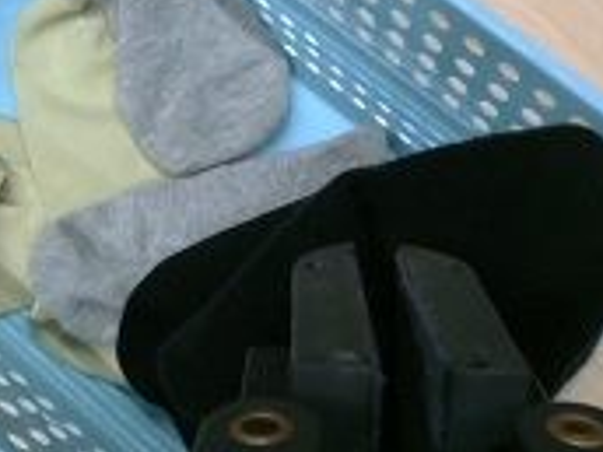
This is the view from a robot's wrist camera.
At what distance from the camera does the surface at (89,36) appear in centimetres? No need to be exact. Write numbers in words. thirty-four centimetres
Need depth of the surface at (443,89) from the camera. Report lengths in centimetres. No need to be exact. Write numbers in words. thirty centimetres
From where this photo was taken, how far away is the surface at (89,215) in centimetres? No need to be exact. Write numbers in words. thirty-one centimetres
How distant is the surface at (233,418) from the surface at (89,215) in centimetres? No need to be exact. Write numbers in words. twenty-five centimetres
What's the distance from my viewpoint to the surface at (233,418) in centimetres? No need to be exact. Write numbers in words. seven centimetres
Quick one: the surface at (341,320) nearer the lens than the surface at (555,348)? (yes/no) yes
